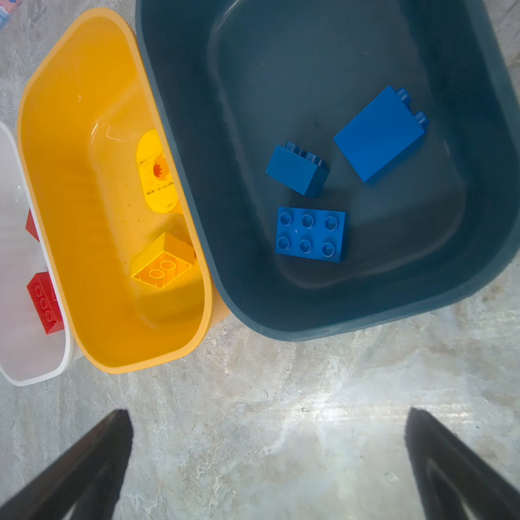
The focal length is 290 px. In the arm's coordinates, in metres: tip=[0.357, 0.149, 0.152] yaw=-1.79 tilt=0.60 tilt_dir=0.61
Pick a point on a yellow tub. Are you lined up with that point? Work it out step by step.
Yellow tub: at (86, 107)
Spot straight below the gripper: (349, 318)
Offset right in the picture: about -0.246 m
Offset up in the picture: about 0.175 m
Picture right, in the arm's axes = (cos(yaw), sin(yaw)) = (cos(-1.79), sin(-1.79)) = (-0.217, -0.976)
Picture up, in the arm's axes = (-sin(yaw), cos(yaw)) = (0.976, -0.217)
Move = offset right * picture right + offset up * picture up = -0.246 * (-0.217, -0.976) + 0.175 * (0.976, -0.217) = (0.224, 0.202) m
New position = tip + move = (0.357, 0.149) + (0.224, 0.202) = (0.581, 0.351) m
Length of the move = sqrt(0.224^2 + 0.202^2) = 0.302 m
Lined up (within 0.02 m)? 0.302 >= 0.02, so no
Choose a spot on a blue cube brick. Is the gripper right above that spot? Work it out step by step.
Blue cube brick: at (384, 128)
Spot straight below the gripper: (349, 318)
Offset right in the picture: about 0.025 m
Offset up in the picture: about 0.112 m
Picture right, in the arm's axes = (cos(yaw), sin(yaw)) = (cos(-1.79), sin(-1.79)) = (-0.217, -0.976)
Picture up, in the arm's axes = (-sin(yaw), cos(yaw)) = (0.976, -0.217)
Move = offset right * picture right + offset up * picture up = 0.025 * (-0.217, -0.976) + 0.112 * (0.976, -0.217) = (0.104, -0.049) m
New position = tip + move = (0.357, 0.149) + (0.104, -0.049) = (0.461, 0.100) m
Length of the move = sqrt(0.104^2 + (-0.049)^2) = 0.115 m
Lined up (within 0.02 m)? 0.115 >= 0.02, so no
